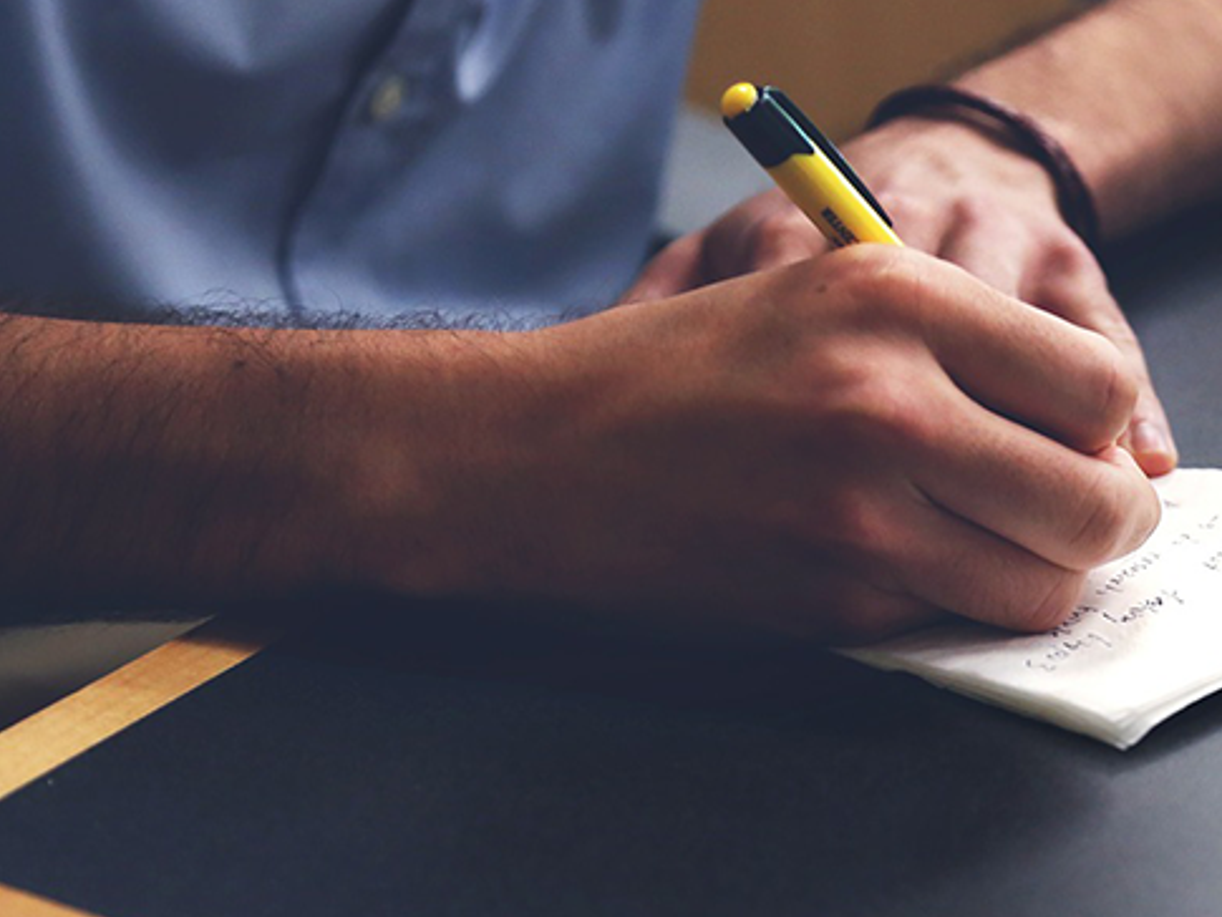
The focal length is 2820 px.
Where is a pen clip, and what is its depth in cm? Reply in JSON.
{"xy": [827, 149], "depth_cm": 51.8}
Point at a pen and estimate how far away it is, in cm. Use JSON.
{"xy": [805, 167], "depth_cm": 51.4}
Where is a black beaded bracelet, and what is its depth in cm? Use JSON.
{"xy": [1011, 137], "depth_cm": 67.9}
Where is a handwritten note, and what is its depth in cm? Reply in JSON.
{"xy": [1208, 600], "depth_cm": 50.7}
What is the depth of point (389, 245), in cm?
77.8
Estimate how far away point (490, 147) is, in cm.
81.0
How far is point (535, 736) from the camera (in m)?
0.481
